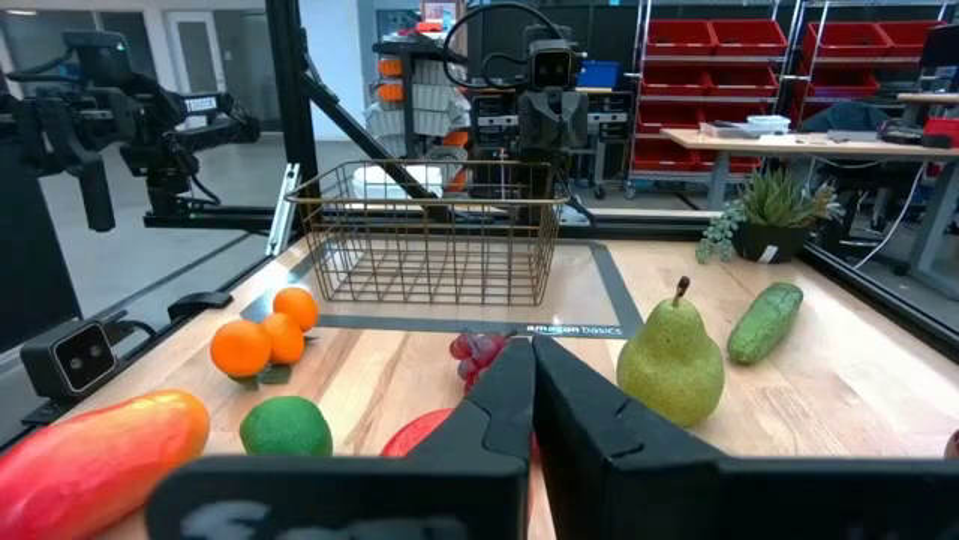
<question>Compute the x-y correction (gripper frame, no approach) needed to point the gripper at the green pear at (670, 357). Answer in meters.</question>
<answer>Right by 0.12 meters; down by 0.11 meters</answer>
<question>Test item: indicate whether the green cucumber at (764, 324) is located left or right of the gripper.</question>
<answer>Right</answer>
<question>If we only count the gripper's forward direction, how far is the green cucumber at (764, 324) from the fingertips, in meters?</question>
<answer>Around 0.29 meters</answer>
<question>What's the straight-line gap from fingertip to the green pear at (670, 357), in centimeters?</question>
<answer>Around 24 centimeters</answer>
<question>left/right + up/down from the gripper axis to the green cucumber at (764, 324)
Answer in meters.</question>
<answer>Right by 0.24 meters; down by 0.14 meters</answer>
